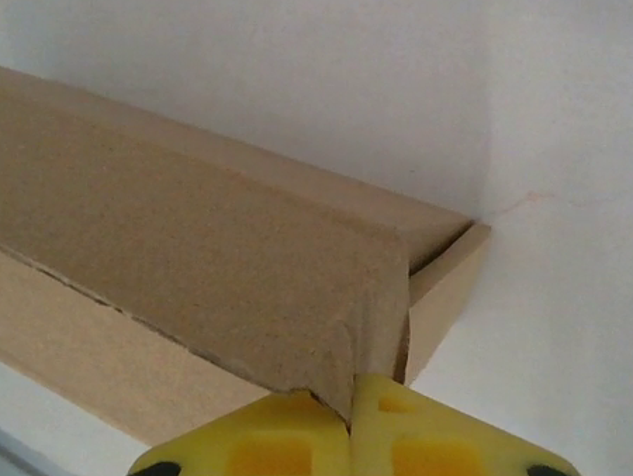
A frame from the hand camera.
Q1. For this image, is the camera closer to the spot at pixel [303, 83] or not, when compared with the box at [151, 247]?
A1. no

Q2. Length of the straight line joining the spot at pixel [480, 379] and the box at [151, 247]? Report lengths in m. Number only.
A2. 0.207

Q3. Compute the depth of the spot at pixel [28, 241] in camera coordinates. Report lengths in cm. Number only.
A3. 10.6

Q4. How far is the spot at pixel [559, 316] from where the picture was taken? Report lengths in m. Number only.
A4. 0.247

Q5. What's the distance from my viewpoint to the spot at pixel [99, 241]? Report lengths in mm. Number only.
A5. 104

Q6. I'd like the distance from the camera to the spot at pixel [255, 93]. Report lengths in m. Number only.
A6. 0.295

